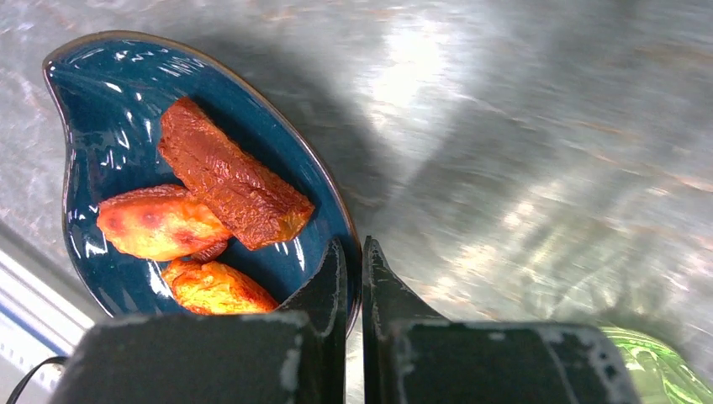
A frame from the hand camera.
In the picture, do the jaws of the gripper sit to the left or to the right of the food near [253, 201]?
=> right
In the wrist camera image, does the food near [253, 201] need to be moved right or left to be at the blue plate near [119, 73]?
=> left
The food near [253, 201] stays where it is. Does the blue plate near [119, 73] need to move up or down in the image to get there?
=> down
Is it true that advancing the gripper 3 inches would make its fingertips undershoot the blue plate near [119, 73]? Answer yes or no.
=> No
